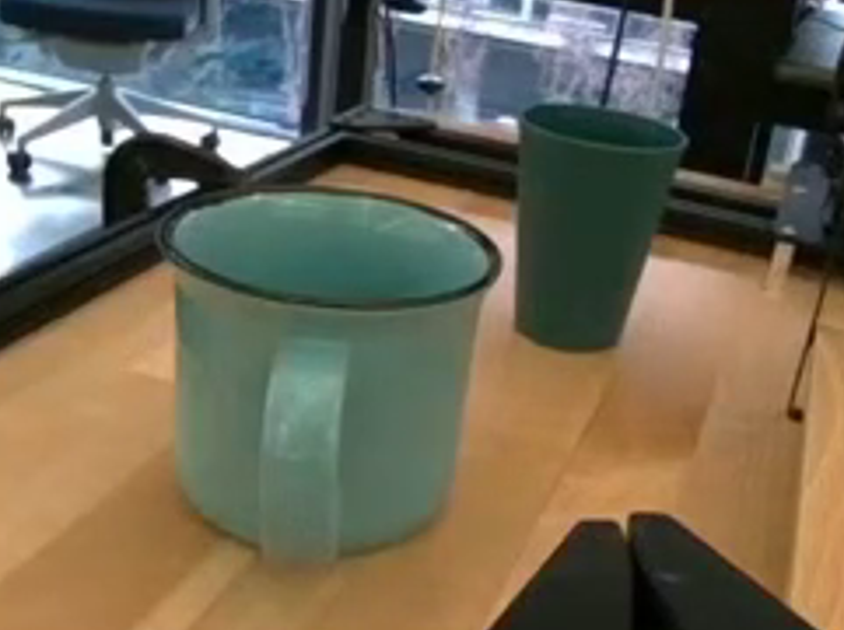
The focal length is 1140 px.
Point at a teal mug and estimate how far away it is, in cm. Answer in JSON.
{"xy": [320, 400], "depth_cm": 32.7}
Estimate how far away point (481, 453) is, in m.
0.461
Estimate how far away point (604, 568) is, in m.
0.090
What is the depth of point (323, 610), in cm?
35.8
